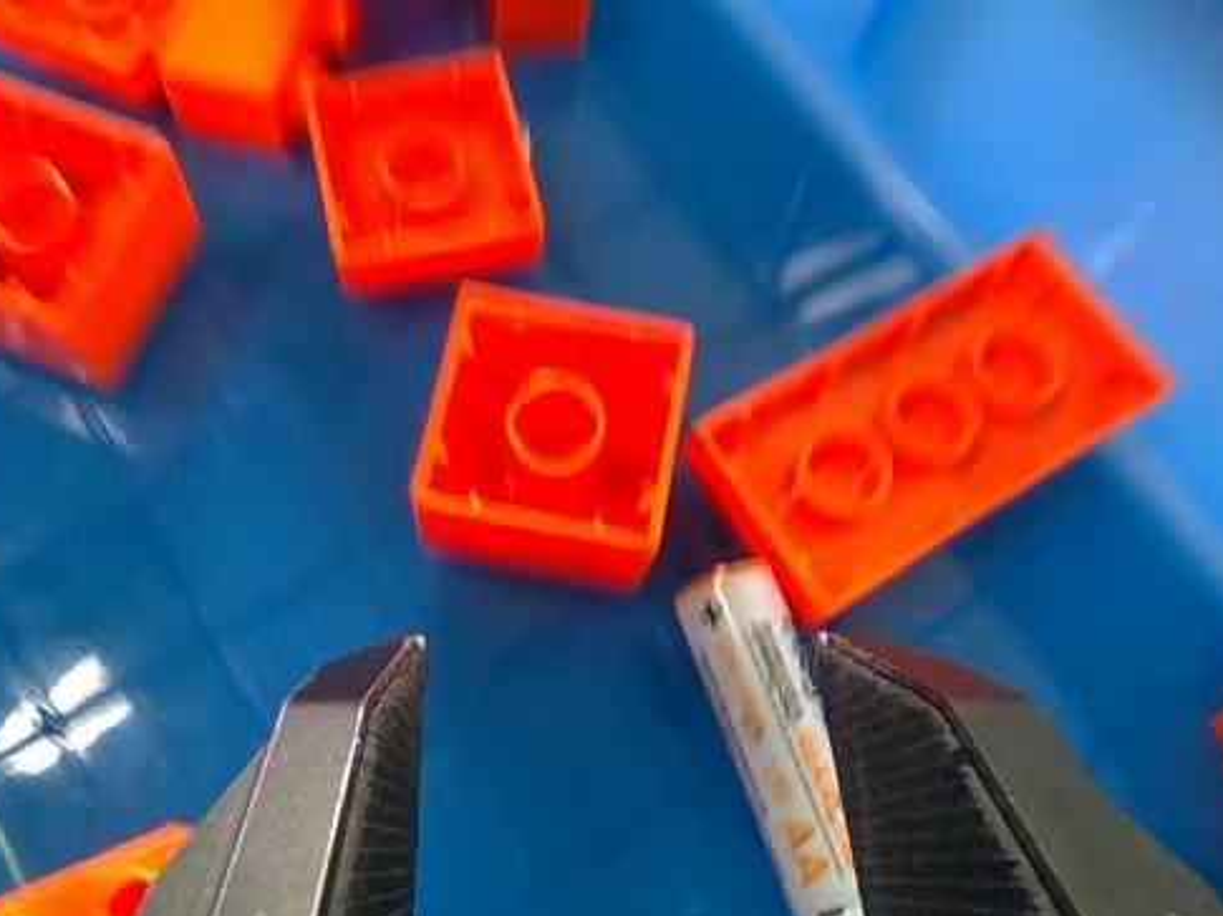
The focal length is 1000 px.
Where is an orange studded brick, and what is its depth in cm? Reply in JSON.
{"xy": [550, 435], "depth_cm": 14.3}
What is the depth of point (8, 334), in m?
0.15
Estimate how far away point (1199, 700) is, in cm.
13.7
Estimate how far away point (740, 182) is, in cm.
16.7
